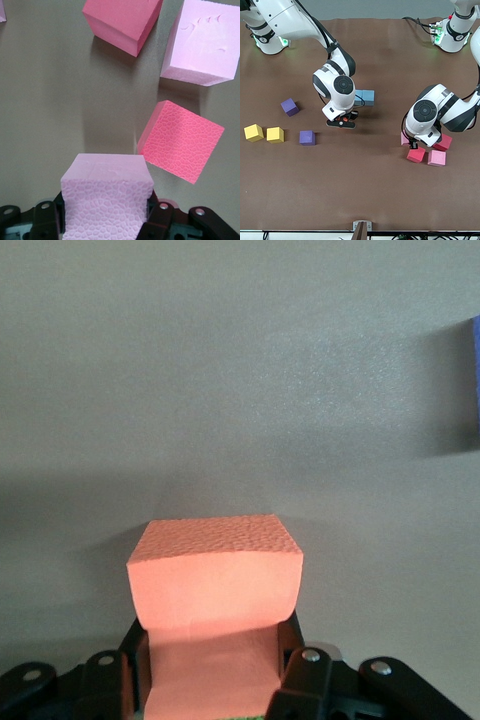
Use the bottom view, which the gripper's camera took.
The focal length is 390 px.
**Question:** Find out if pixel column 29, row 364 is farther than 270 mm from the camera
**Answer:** no

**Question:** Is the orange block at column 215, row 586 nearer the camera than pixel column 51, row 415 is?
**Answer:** yes

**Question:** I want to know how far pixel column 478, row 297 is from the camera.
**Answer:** roughly 18.9 cm

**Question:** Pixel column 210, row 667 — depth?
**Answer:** roughly 13.6 cm

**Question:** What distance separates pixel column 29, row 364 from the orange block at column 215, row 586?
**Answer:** roughly 13.2 cm

